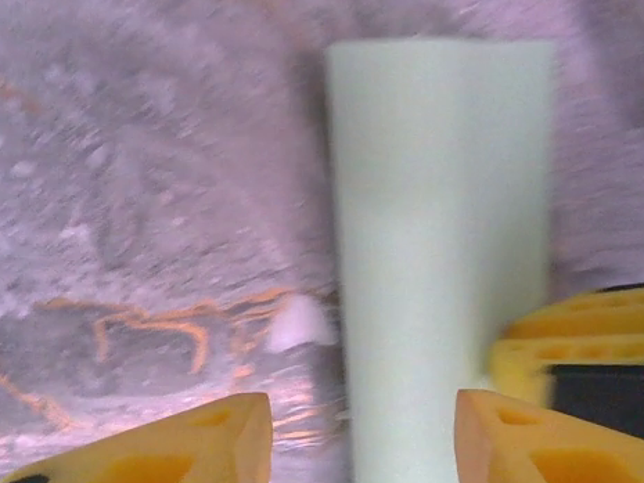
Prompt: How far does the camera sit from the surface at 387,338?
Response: Approximately 6.8 in.

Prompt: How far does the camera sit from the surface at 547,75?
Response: Approximately 6.8 in.

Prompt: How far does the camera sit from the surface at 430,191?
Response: Approximately 6.5 in.

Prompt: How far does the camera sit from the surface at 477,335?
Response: Approximately 7.4 in.

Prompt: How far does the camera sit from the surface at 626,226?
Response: Approximately 8.1 in.

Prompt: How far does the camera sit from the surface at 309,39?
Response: Approximately 5.6 in.

